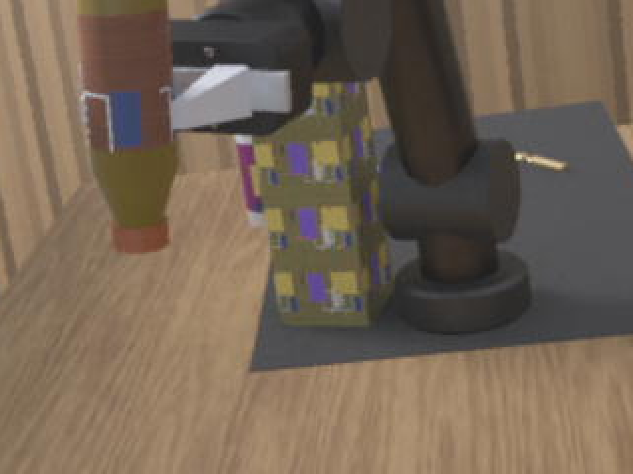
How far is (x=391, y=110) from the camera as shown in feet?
3.73

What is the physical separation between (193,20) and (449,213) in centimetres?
35.1

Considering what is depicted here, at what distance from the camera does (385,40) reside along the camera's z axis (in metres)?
1.00

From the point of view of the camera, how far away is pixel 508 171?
1.19 m

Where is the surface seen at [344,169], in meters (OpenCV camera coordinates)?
(0.021, -0.051, 1.183)

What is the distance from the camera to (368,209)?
1.23 m

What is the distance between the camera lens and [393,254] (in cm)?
137.1

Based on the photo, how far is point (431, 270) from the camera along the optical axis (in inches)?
47.20

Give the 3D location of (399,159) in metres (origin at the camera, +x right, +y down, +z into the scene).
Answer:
(0.063, -0.059, 1.181)

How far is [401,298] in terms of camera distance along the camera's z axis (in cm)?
120.6

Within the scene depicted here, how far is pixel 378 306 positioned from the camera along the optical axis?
1248 millimetres

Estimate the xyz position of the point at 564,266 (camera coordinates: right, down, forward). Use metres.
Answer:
(0.201, 0.024, 1.291)

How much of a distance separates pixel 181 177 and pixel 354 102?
0.53 meters

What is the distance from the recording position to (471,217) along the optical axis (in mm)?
1158
